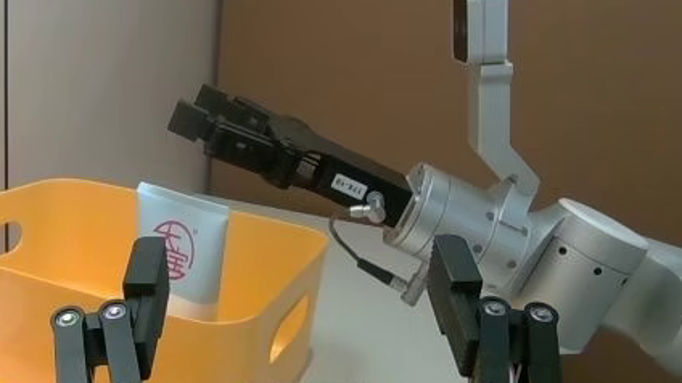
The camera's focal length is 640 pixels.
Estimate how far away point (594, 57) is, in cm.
81.0
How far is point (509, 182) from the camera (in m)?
0.380
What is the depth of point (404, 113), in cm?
91.7
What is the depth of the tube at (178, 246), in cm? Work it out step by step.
Actual span ≈ 6.8 cm
Opposite edges: (173, 297), (185, 193)
Apparent span = √((185 - 173)² + (297 - 193)²) = 105 px
Distance = focal length × actual span / apparent span = 640 × 6.8 / 105 = 41.4 cm
